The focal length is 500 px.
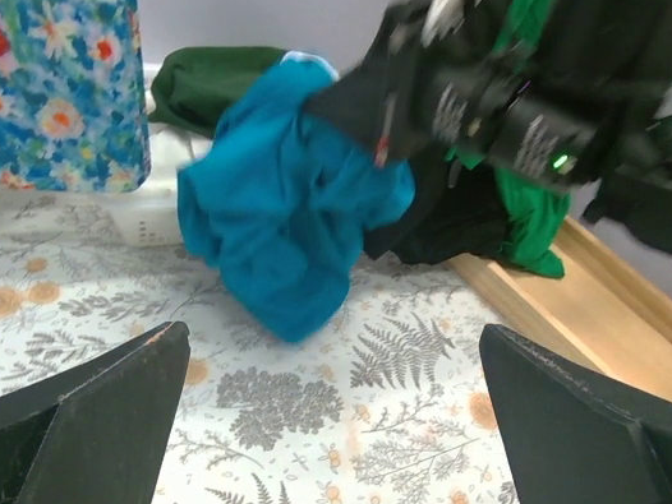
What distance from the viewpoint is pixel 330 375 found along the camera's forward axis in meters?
0.55

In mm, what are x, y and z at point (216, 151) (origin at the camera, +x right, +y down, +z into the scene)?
(-97, -81, 410)

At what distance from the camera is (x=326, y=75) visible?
39.5 cm

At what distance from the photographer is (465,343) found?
63.2cm

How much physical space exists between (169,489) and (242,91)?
388 mm

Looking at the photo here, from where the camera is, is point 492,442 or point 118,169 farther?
point 492,442

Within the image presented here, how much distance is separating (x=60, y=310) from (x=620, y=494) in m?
0.55

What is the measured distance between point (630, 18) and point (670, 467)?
236 mm

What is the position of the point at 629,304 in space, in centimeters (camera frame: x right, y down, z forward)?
(45.6, 8.1, 76.6)

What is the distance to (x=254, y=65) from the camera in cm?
58.9

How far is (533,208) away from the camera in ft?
2.22

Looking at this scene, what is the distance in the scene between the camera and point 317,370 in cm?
54.6

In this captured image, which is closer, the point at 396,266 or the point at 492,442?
the point at 492,442

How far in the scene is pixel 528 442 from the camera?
4.41 inches

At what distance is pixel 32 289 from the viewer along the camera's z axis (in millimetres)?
518

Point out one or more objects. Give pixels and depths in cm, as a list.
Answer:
- teal t-shirt [286,220]: 43.7 cm

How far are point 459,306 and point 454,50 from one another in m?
0.42
